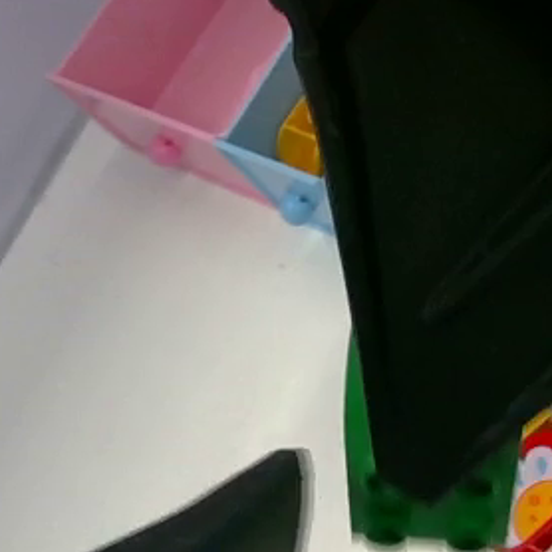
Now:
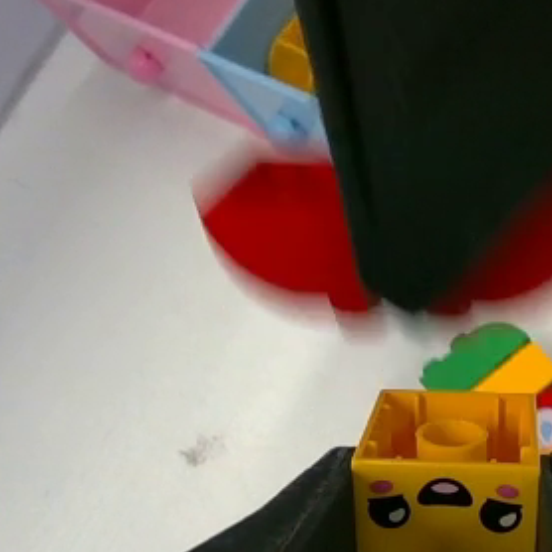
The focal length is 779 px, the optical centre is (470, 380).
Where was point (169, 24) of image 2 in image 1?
[183, 109]
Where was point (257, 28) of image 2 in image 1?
[264, 113]
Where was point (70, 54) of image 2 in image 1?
[93, 138]
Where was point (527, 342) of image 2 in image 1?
hidden
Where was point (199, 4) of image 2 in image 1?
[210, 90]
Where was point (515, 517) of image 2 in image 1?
moved
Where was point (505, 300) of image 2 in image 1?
moved
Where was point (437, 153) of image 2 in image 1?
moved
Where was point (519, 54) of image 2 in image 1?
moved
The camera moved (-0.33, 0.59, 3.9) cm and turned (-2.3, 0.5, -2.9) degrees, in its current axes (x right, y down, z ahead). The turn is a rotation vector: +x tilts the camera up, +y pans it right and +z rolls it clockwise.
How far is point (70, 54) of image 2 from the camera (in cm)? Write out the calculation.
Match in image 1: (93, 138)
Lens distortion: too large to triangulate
Depth: about 49.9 cm
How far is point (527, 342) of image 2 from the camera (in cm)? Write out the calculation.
Match in image 1: hidden, so can't triangulate
Depth: about 32.3 cm
